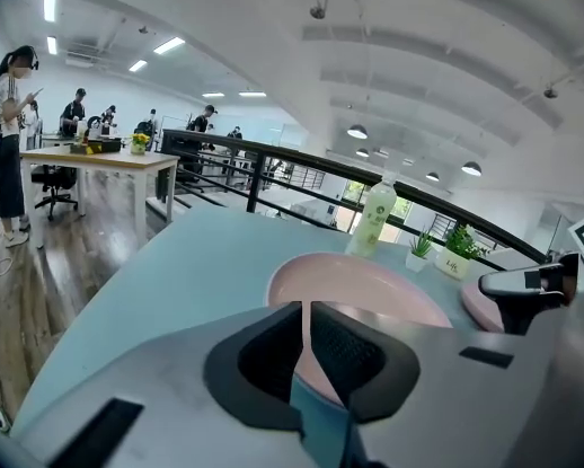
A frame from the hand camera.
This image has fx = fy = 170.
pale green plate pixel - No pale green plate in view.
